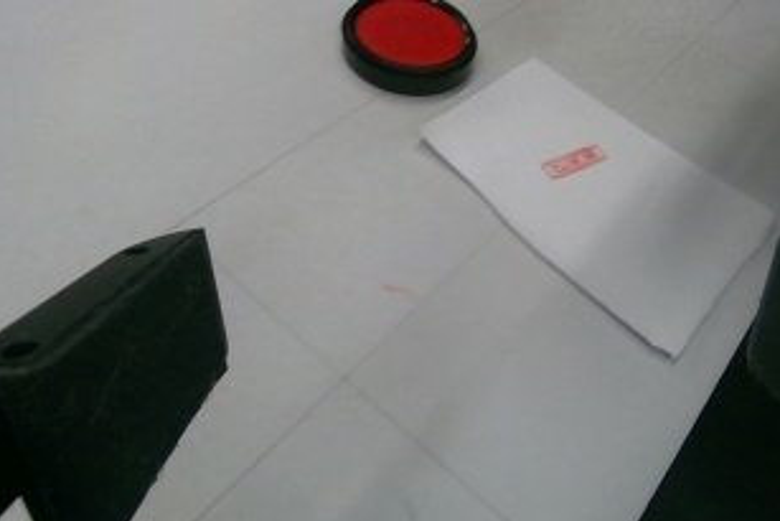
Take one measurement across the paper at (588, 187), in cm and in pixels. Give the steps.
Actual size ≈ 14.9 cm
Edges: (470, 99), (723, 287)
Size in pixels = sqrt((723 - 470)^2 + (287 - 99)^2) = 315 px
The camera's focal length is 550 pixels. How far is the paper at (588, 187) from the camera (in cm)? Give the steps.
Distance = focal length * actual size / size in pixels = 550 * 14.9 / 315 = 26.0 cm
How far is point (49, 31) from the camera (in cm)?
25.5
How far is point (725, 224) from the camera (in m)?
0.26
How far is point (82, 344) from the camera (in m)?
0.06
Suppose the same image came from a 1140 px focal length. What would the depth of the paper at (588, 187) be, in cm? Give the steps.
Distance = focal length * actual size / size in pixels = 1140 * 14.9 / 315 = 53.9 cm
